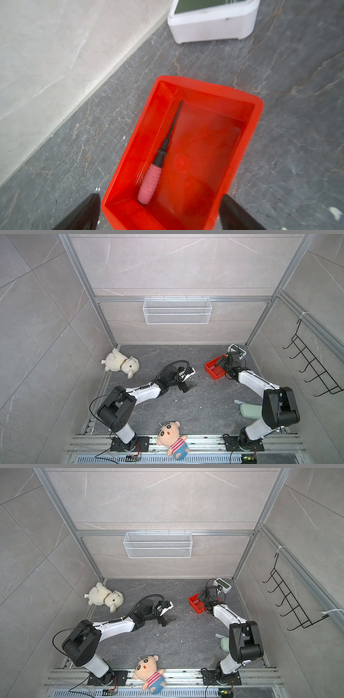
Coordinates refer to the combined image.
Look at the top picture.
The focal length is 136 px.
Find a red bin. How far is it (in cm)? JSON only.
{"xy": [256, 117], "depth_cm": 13.6}
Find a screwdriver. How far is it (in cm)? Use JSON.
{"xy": [157, 166], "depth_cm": 21.0}
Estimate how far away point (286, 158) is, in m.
0.163
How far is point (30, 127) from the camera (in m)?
0.367
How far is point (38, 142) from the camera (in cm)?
40.6
